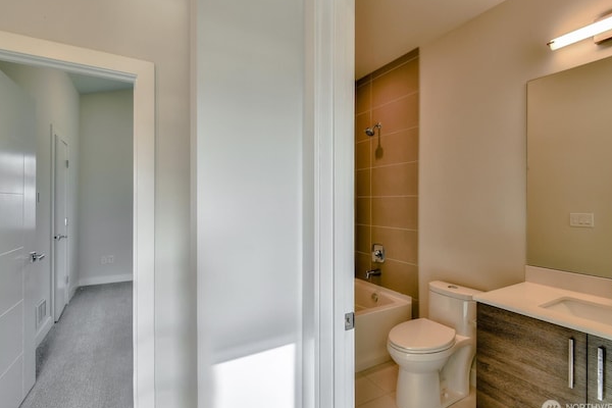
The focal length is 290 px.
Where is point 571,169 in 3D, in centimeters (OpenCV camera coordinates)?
(152, -20, 162)

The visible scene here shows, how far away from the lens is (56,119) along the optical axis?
10.9 ft

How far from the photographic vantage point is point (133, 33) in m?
1.41

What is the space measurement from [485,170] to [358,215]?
140cm

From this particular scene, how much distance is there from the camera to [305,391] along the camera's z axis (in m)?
1.01

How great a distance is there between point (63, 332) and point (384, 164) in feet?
12.0

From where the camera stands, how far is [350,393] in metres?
1.00

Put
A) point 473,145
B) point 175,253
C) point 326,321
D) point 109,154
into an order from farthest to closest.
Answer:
1. point 109,154
2. point 473,145
3. point 175,253
4. point 326,321

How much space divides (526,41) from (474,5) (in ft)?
1.40

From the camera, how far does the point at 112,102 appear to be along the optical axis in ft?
15.5

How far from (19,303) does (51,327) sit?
59.9 inches

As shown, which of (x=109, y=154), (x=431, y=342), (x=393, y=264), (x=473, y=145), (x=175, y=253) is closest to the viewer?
(x=175, y=253)

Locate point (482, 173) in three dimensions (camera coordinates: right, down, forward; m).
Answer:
(1.27, -0.21, 2.03)

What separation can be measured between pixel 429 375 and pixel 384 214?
4.70ft

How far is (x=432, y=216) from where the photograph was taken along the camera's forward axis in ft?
7.76

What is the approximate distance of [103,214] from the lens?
4661 millimetres

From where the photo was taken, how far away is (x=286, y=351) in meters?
1.05

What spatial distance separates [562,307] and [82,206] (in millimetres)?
5742

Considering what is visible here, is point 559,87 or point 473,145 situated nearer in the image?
point 559,87

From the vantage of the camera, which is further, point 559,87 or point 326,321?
point 559,87

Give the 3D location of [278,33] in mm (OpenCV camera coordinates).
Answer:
(-100, -632, 1064)

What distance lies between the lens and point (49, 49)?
126 centimetres
